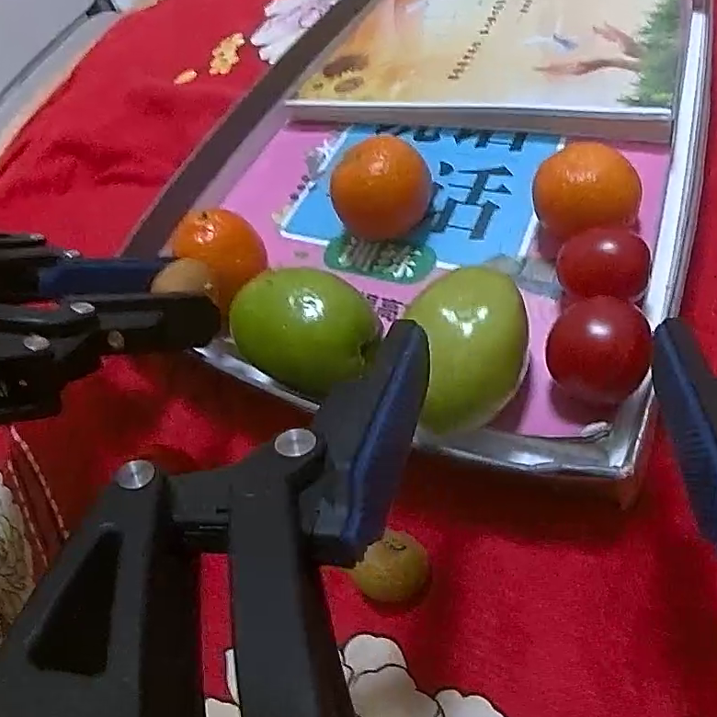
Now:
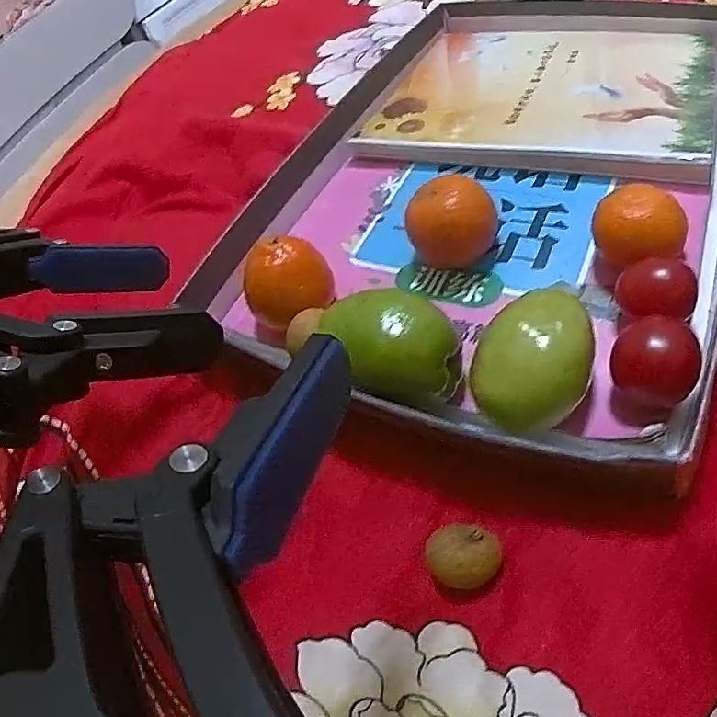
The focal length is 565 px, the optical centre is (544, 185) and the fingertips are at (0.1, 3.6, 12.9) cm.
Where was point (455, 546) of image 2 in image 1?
[375, 556]
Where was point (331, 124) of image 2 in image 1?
[266, 86]
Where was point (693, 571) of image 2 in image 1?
[639, 587]
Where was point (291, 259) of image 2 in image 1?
[224, 233]
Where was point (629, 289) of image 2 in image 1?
[570, 264]
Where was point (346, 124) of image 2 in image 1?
[282, 85]
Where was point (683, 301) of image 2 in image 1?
[633, 278]
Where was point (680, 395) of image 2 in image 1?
[628, 389]
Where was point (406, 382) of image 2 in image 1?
[316, 373]
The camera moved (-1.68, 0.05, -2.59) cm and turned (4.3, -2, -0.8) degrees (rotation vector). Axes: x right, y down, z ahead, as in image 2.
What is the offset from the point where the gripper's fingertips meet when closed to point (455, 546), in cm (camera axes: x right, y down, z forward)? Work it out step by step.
Same point in image 1: (375, 556)
Lens distortion: too large to triangulate
Depth ~ 14.8 cm
Right of the camera ~ -2.8 cm
Down from the camera ~ 11.2 cm
Offset = (right, down, depth) - fingertips = (-2.8, 11.2, 14.8) - (0.1, 3.6, 12.9) = (-2.9, 7.6, 1.9) cm
Would the fingertips close on that exact spot? no
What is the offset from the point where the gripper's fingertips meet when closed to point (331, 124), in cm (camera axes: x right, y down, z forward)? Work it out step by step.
Same point in image 1: (266, 86)
Lens distortion: too large to triangulate
Depth ~ 31.7 cm
Right of the camera ~ -12.7 cm
Down from the camera ~ -3.6 cm
Offset = (right, down, depth) - fingertips = (-12.7, -3.6, 31.7) - (0.1, 3.6, 12.9) = (-12.8, -7.2, 18.8) cm
Would the fingertips close on that exact spot? no
